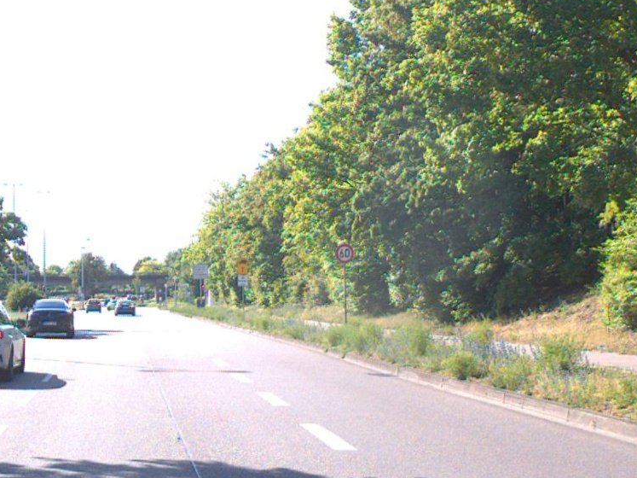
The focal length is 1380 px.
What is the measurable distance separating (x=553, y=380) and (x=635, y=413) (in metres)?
4.11

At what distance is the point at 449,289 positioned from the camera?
4548 cm

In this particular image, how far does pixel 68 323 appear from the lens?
52046 millimetres

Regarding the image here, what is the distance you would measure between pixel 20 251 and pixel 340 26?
89.4 feet

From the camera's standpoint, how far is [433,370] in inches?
1032

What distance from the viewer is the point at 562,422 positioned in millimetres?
17313

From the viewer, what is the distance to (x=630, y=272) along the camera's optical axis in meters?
30.8

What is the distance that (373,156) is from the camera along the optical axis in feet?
162

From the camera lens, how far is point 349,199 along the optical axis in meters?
51.9

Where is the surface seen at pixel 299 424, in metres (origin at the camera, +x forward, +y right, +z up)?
(16.81, -0.23, -2.16)

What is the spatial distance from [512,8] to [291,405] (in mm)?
10682

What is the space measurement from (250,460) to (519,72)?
514 inches

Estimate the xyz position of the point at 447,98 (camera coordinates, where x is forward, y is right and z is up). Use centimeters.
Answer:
(2579, 236, 246)

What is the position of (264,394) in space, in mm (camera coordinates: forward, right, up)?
(21885, -858, -2370)

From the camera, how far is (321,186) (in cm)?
5543

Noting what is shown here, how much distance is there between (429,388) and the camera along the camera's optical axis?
77.7ft

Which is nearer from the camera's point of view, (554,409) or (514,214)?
(554,409)

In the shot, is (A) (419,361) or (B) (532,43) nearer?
(B) (532,43)

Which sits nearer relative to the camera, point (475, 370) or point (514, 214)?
point (475, 370)

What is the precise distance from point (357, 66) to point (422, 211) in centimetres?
777

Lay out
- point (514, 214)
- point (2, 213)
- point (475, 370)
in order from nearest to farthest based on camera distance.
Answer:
1. point (475, 370)
2. point (514, 214)
3. point (2, 213)

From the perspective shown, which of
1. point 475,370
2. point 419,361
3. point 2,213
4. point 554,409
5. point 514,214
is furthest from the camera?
point 2,213

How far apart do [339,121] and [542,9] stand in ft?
91.4
